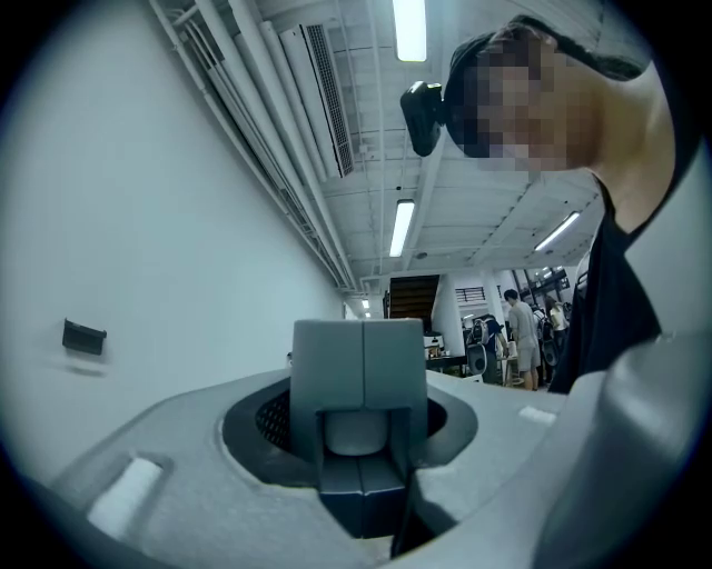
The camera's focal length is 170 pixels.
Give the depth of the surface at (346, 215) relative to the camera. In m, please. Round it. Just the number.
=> 2.3
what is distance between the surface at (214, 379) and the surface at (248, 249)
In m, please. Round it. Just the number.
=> 1.0
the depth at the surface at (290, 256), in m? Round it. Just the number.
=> 2.0
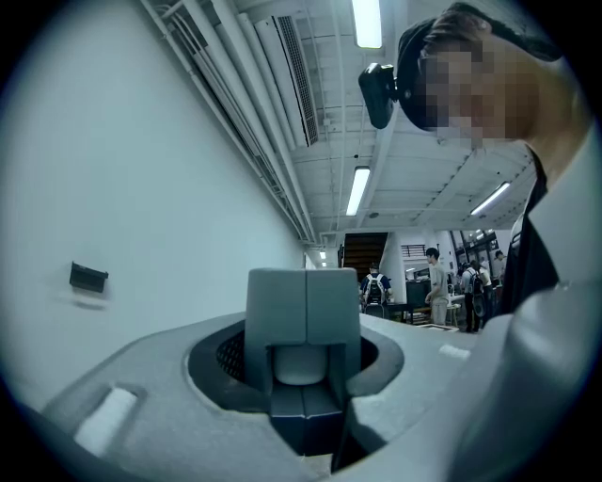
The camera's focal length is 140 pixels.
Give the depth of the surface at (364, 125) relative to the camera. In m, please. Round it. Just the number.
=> 1.3
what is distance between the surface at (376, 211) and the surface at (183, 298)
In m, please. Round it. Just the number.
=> 3.3
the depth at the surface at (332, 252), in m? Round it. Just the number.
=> 4.3
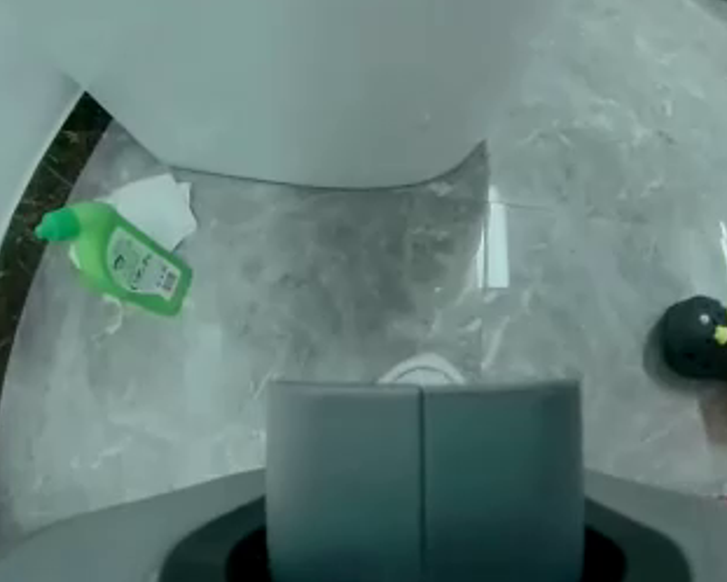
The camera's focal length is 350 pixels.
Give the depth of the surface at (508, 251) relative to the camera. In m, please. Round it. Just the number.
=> 0.5
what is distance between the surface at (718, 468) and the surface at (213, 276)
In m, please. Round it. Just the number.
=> 0.8
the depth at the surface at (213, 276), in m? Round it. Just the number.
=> 0.5
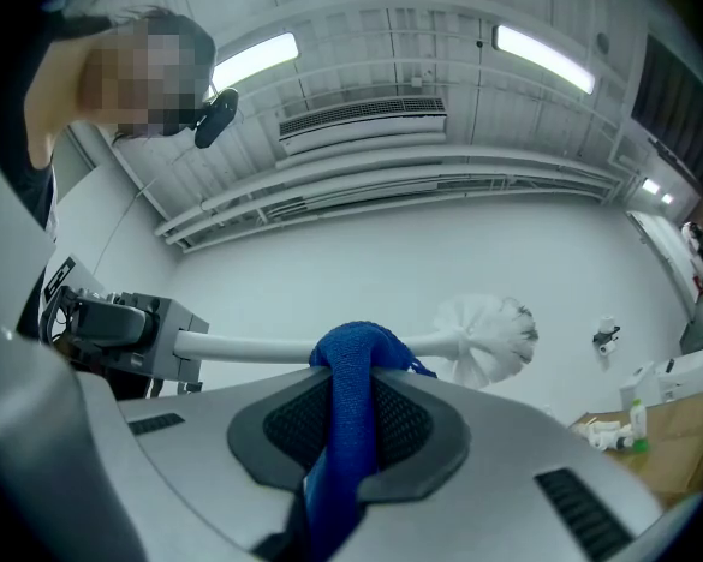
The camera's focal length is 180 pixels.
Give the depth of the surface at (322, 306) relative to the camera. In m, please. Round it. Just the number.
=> 1.2
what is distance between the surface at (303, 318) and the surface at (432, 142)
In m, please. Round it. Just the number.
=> 1.6
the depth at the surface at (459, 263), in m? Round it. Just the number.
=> 1.1
